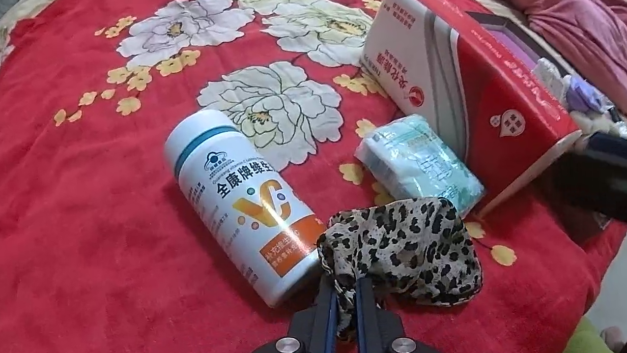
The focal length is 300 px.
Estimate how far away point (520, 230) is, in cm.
19.7
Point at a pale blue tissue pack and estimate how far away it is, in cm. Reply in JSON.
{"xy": [402, 153], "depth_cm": 18.1}
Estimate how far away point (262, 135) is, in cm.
19.7
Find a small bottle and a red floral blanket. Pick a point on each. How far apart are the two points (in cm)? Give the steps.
Small bottle: pixel (269, 233), depth ≈ 13.1 cm
Red floral blanket: pixel (94, 281), depth ≈ 12.6 cm
Gap in the image plane ≈ 11.7 cm
Depth gap = 13.1 − 12.6 = 0.5 cm
Total distance = √(gap in the image plane² + depth gap²) = √(11.7² + 0.5²) = 11.7 cm
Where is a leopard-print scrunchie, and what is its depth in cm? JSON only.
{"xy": [413, 246], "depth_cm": 13.4}
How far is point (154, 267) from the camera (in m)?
0.142
